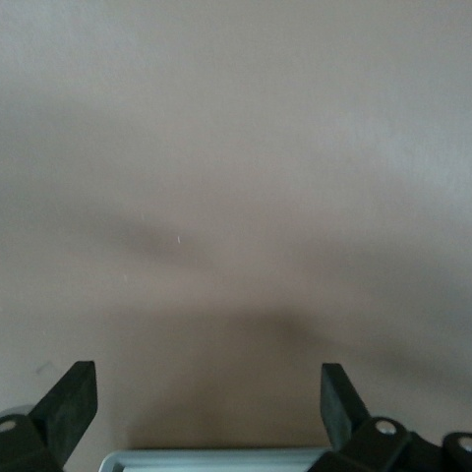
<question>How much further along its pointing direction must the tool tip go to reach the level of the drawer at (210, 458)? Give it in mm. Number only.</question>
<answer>188</answer>
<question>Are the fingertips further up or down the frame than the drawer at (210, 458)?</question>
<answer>up</answer>
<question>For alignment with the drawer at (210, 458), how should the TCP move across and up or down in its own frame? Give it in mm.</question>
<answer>11 to the left, 166 down</answer>
